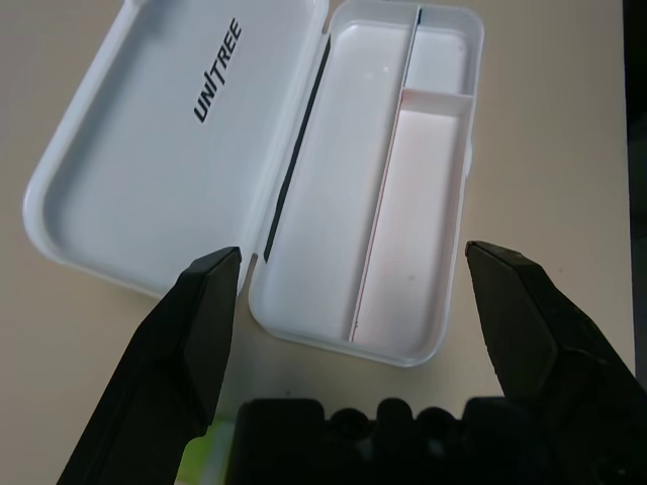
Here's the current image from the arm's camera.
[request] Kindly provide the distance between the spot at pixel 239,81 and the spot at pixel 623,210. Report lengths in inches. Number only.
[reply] 7.4
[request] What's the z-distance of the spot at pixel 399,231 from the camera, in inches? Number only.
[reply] 7.3
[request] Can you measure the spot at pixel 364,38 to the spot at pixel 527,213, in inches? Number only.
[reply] 5.2
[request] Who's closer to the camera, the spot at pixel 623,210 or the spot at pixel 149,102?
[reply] spot at pixel 149,102
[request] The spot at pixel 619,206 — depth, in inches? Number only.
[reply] 7.4
